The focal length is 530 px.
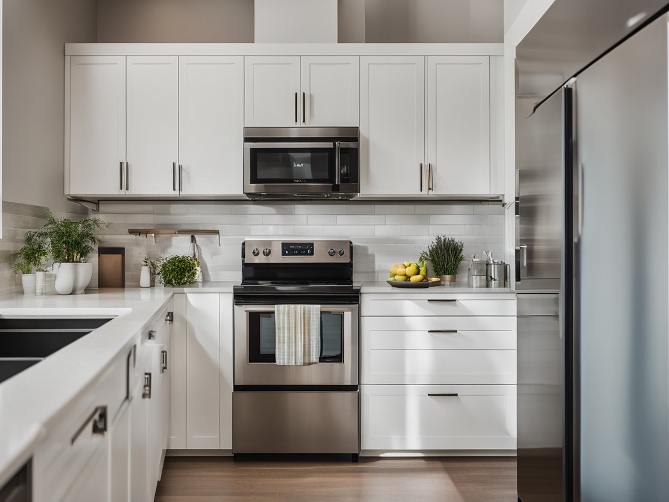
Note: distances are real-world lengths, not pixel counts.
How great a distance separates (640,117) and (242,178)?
2.21 metres

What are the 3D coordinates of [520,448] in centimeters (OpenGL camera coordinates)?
(76, -81, -217)

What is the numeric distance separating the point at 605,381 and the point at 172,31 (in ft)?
10.7

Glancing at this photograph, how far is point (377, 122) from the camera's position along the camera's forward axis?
312 cm

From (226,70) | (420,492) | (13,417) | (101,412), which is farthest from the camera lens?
(226,70)

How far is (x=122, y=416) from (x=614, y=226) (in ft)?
4.66

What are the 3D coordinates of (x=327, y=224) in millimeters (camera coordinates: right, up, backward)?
(-43, 174, -3441)

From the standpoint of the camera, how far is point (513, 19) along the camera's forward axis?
3.05 metres

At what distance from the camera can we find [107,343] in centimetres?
135

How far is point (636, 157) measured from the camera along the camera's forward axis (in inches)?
52.7

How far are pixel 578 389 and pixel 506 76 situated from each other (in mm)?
2061

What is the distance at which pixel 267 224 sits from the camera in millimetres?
3436

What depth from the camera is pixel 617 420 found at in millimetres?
1430

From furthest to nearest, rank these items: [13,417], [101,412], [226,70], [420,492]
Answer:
[226,70] → [420,492] → [101,412] → [13,417]

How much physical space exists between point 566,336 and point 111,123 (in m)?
2.67

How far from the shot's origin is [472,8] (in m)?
3.56

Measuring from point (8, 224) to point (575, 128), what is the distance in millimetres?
2471

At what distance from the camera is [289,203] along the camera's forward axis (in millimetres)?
3425

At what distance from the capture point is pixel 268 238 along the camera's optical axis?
3.29 metres

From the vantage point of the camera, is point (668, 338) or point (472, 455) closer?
point (668, 338)

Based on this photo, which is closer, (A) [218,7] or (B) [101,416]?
(B) [101,416]

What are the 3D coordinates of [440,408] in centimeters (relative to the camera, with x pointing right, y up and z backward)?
(58, -85, -289)

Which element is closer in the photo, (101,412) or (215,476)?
(101,412)
